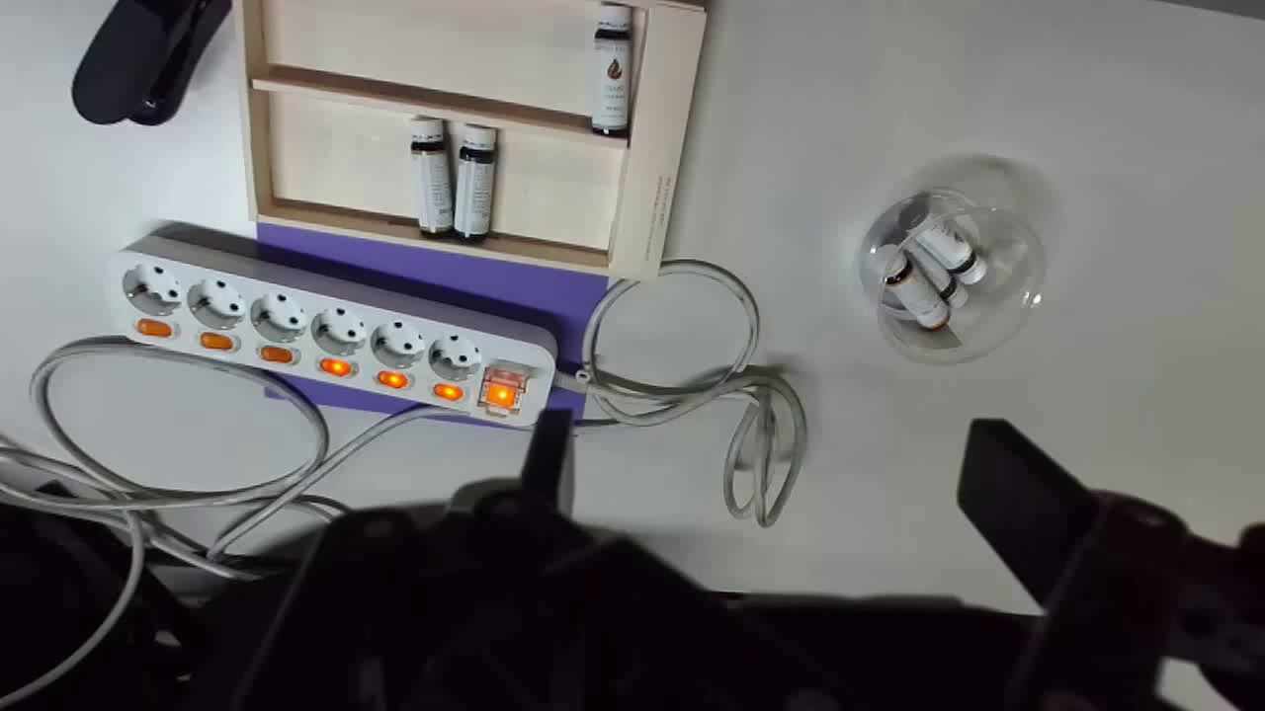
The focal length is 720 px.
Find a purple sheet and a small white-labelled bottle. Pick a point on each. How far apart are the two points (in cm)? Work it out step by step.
Purple sheet: at (547, 297), depth ≈ 56.4 cm
Small white-labelled bottle: at (432, 179), depth ≈ 49.3 cm
Offset in the image plane ≈ 10.2 cm
Depth offset = 56.4 − 49.3 = 7.1 cm
Total distance = √(offset in the image plane² + depth offset²) = √(10.2² + 7.1²) = 12.4 cm
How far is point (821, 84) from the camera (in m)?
0.504
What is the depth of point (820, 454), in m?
0.651
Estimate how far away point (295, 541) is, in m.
0.656
